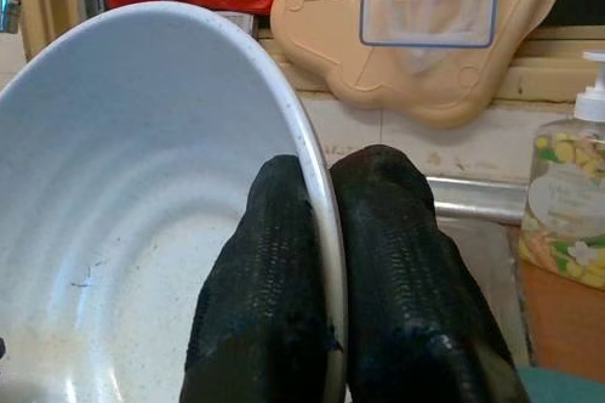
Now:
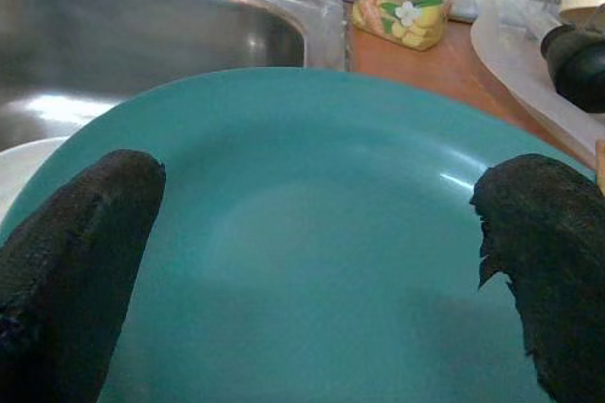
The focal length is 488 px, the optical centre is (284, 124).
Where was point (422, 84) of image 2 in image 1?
out of view
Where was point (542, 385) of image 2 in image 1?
on the gripper
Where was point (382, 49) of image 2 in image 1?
[559, 288]
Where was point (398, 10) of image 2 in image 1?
[571, 249]
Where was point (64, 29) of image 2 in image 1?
hidden
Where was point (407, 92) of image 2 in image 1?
out of view
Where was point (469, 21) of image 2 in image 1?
out of view
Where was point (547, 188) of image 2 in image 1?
on the gripper
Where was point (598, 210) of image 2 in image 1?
on the gripper
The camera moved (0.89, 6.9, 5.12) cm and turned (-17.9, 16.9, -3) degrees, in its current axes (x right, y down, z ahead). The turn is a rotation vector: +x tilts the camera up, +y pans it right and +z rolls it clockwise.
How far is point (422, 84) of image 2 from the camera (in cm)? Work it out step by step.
Same point in image 1: out of view, so can't triangulate
Estimated depth ≈ 35.4 cm
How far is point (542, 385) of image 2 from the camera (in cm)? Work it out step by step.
Same point in image 1: it moves with the camera, so can't triangulate
Estimated depth ≈ 7.8 cm
